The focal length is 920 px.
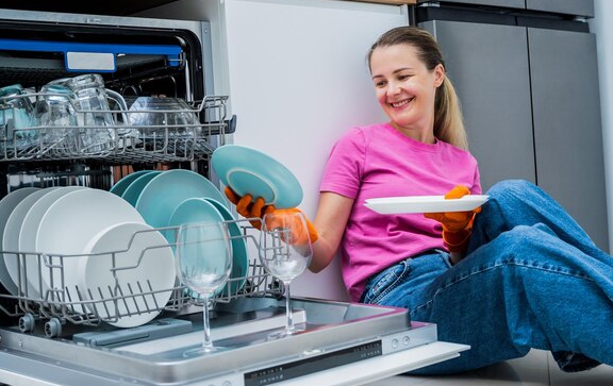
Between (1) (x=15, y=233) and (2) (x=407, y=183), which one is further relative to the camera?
(2) (x=407, y=183)

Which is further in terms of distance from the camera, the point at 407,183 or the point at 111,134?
the point at 407,183

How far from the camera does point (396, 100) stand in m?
2.07

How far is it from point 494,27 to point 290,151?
70cm

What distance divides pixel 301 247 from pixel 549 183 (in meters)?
1.21

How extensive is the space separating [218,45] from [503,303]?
0.77 meters

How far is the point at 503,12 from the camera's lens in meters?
2.42

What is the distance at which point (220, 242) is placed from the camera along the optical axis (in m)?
1.39

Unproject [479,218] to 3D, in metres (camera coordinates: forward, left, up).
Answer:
(1.90, -0.36, -0.05)

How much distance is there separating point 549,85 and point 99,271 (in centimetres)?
146

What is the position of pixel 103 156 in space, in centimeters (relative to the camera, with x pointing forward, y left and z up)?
(153, 34, 6)

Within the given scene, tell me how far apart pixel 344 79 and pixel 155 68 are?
0.46 meters

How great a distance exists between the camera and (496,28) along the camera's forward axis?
2335 millimetres

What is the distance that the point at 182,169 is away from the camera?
1.81m

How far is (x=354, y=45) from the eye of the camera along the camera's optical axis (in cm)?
214

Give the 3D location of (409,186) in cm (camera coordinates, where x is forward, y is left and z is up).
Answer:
(202, -23, 1)

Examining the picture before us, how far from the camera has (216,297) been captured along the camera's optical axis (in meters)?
1.72

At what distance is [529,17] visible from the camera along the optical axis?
250 centimetres

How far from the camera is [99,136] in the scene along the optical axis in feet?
5.18

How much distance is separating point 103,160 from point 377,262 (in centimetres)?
63

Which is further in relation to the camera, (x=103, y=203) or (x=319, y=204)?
(x=319, y=204)
